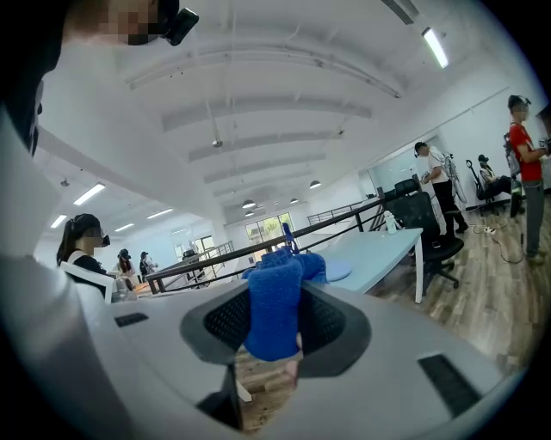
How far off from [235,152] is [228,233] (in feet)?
14.249

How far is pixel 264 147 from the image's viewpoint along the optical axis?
3.894 metres

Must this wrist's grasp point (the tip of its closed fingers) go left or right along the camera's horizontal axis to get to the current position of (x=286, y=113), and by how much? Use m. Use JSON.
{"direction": "right", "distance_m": 0.331}

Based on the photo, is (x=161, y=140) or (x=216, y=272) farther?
(x=216, y=272)

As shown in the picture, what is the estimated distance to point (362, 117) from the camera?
2.833m

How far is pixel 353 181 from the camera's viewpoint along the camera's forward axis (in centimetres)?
476.1

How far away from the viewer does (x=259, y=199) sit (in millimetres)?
6776

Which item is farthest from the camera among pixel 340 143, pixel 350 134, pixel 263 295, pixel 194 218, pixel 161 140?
pixel 194 218

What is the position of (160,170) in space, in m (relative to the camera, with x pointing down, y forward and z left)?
(-1.037, 2.110, 2.326)

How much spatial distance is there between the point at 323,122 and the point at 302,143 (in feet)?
3.414

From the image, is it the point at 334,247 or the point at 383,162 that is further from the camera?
the point at 383,162

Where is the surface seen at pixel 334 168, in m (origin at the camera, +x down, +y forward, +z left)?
(-2.250, 5.059, -2.616)

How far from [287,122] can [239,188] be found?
357.6 centimetres

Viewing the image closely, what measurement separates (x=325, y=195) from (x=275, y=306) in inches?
265.58

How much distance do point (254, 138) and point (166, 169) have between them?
248.8 centimetres

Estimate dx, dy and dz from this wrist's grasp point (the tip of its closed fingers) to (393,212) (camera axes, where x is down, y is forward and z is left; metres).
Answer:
(-0.179, 1.535, -1.927)

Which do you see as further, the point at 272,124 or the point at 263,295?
the point at 272,124

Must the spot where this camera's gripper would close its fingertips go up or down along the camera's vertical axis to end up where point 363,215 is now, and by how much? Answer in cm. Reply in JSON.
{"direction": "up", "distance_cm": 19.5}

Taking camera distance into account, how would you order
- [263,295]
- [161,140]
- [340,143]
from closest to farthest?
1. [263,295]
2. [161,140]
3. [340,143]

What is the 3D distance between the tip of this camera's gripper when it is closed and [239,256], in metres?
1.349

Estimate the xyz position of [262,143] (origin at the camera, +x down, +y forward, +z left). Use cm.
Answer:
(-227.3, 353.5, 32.4)

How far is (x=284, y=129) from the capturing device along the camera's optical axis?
10.848ft

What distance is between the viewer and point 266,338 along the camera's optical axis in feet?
0.290

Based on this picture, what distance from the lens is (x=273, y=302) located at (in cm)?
9.2

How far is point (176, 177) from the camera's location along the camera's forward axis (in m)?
2.803

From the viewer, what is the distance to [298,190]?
7063 millimetres

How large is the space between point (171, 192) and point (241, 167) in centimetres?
274.2
